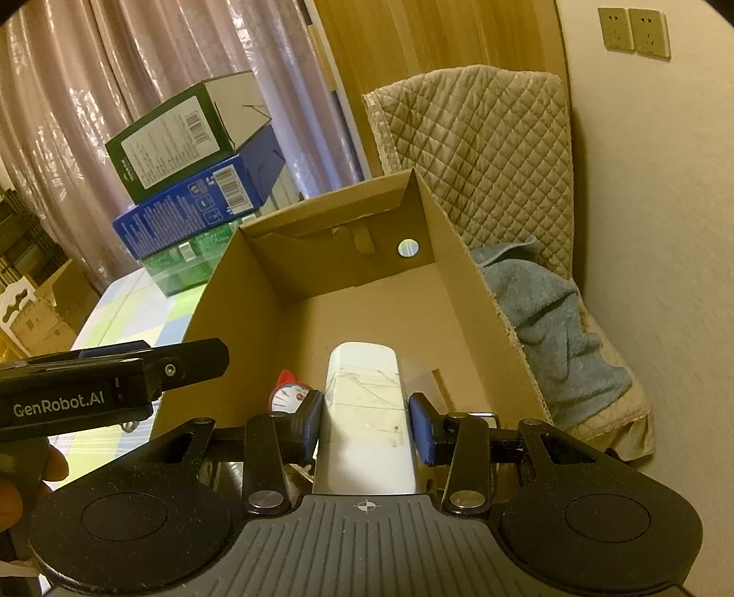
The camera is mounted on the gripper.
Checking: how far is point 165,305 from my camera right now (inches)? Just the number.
22.3
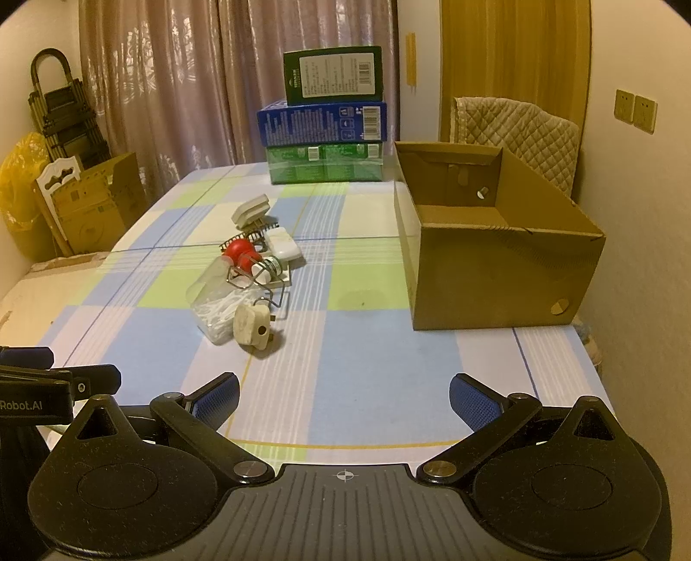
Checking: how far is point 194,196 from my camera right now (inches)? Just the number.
28.7
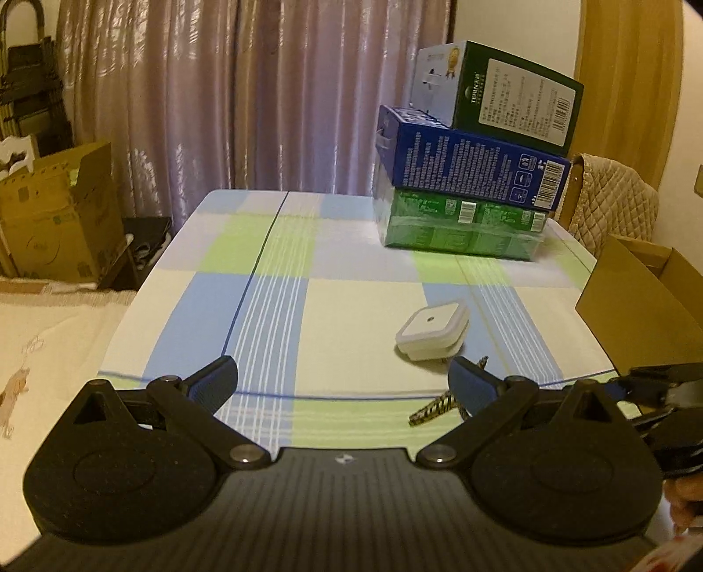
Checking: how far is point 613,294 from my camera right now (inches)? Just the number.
12.6
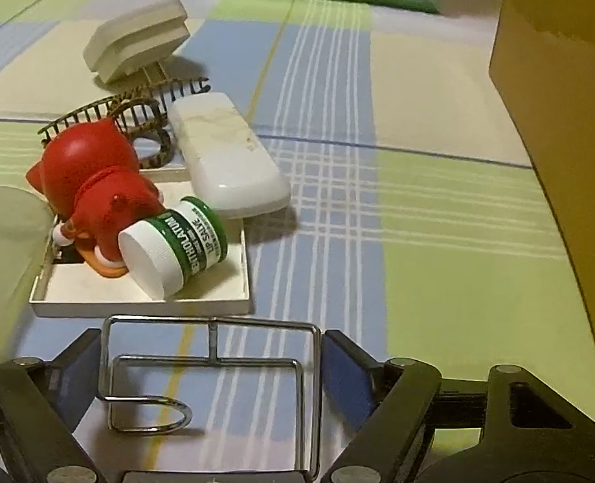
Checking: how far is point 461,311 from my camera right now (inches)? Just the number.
7.7
